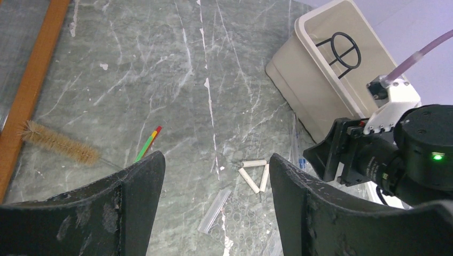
Prompt: is the gripper right of the beige bin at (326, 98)
True or false?
Response: false

Prompt: Could you estimate how far the tan bristle brush is from the fingertips of the gripper in m?
Response: 0.268

Prompt: Teleop check — nudging the hand 0.34 meters forward, would it still be short of the beige bin? True or false?
Response: false

